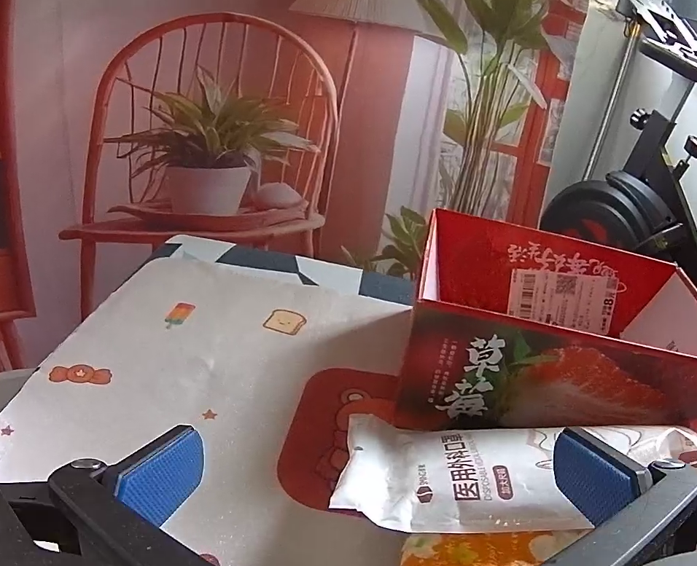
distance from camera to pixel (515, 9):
90.3 centimetres.
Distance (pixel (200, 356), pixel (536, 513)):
35.0 centimetres.
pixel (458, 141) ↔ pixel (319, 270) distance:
45.1 centimetres.
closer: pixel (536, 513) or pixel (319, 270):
Pixel (536, 513).
